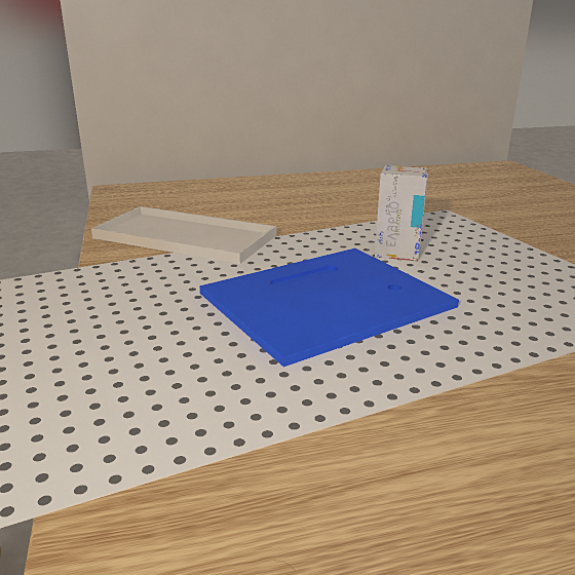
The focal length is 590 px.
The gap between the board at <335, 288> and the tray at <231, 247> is 44 mm.
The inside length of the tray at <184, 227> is 194 mm.
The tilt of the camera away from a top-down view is 65 degrees.
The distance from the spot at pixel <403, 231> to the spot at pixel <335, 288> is 123 mm.
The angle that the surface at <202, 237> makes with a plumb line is 90 degrees.
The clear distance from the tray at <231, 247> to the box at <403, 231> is 125 mm.
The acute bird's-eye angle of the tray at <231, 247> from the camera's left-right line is 23 degrees.
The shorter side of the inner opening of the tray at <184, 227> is 92 mm.
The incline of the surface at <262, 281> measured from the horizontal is 0 degrees.
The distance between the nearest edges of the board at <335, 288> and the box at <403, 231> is 14 mm.
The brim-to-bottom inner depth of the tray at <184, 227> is 10 mm.
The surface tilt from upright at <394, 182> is 0 degrees.
